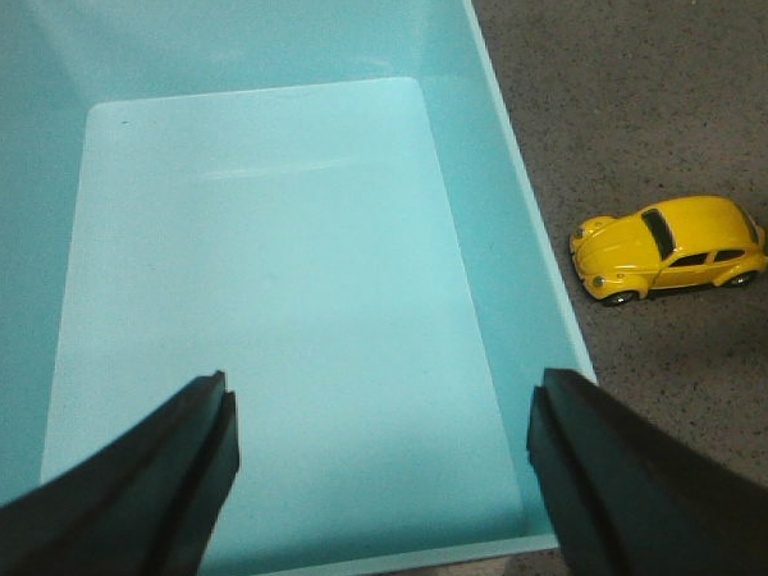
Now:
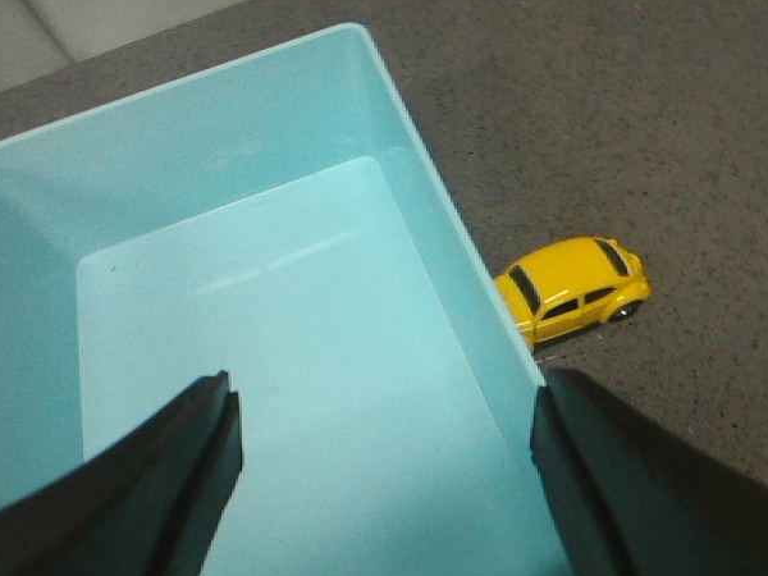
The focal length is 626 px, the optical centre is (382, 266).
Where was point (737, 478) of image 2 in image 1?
on the gripper
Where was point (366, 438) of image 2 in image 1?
[356, 349]
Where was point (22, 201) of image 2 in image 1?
[49, 25]
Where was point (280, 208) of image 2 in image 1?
[310, 107]
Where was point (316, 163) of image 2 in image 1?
[357, 70]
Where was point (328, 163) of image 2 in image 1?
[368, 74]
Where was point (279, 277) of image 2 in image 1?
[297, 175]
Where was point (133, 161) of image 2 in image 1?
[174, 15]
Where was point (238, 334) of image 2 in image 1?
[244, 221]
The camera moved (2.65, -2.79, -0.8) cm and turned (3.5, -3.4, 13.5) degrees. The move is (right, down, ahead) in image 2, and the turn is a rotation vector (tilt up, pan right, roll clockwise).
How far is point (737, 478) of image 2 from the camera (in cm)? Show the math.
Same point in image 1: it moves with the camera, so can't triangulate
Depth by eye ~ 7.4 cm
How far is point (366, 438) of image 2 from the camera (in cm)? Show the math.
Same point in image 1: (356, 349)
Lens distortion: small
Corrected for the turn = (356, 349) rotated by (-3.5, 3.4, -13.5) degrees = (418, 387)
Disparity in x = 418 - 366 = 52 px
Pixels from centre = 418 - 382 = 36 px
Depth = (focal length * move right - pixels from centre * move ahead) / disparity = (626 * 2.65 - 36 * (-0.8)) / 52 = (1658.9 - (-28.8)) / 52 = 1687.7 / 52 = 32.5 cm
